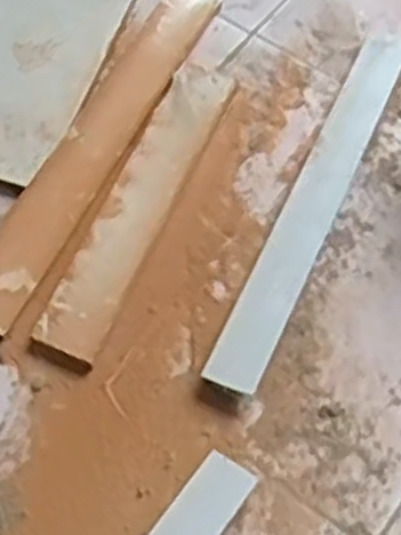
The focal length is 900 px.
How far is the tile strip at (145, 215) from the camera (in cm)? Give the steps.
Edge pixels: (206, 69), (59, 354)
Actual size ≈ 24.2 cm
Size in the image = √((206 − 59)² + (354 − 69)²) = 321 px
Depth = focal length × actual size / size in the image = 900 × 24.2 / 321 = 67.9 cm
